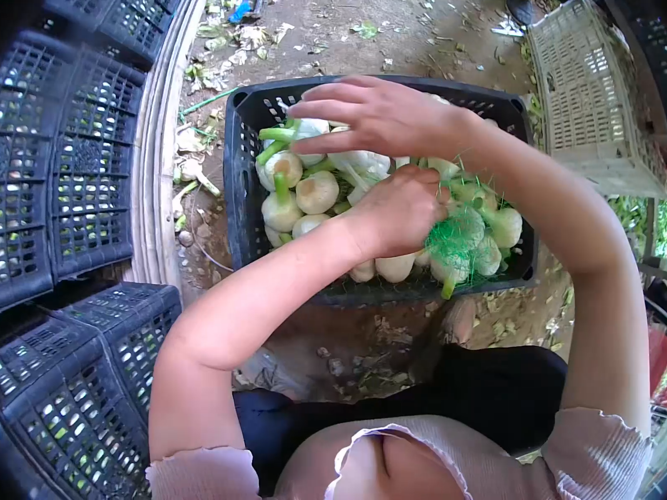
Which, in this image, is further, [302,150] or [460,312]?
[460,312]

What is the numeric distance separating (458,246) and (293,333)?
1.399 feet

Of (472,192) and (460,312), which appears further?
(460,312)

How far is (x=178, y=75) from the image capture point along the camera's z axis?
390 mm

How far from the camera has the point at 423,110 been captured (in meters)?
0.187

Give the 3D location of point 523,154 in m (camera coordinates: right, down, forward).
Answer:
(0.148, -0.078, 0.153)

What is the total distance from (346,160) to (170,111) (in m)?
0.426

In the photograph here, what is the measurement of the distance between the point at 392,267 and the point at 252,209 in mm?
213

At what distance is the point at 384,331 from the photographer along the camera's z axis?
0.567m

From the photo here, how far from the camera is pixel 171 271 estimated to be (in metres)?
0.471

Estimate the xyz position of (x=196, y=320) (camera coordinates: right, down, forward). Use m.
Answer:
(-0.112, 0.056, 0.183)

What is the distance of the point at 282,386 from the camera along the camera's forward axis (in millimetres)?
501

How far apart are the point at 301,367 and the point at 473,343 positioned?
45.0cm

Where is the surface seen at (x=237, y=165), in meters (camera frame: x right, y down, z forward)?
(-0.126, -0.111, 0.308)

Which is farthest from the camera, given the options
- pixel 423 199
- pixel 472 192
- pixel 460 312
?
pixel 460 312

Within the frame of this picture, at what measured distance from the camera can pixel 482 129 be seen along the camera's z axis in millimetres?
165

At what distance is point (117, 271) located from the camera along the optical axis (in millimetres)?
469

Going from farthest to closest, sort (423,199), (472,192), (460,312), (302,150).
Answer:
1. (460,312)
2. (472,192)
3. (302,150)
4. (423,199)

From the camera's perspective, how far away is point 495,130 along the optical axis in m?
0.160

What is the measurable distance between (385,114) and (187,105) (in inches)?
21.95

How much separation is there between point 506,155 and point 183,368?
30.1cm

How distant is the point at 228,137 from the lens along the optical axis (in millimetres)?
291

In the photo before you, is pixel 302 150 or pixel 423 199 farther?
pixel 302 150
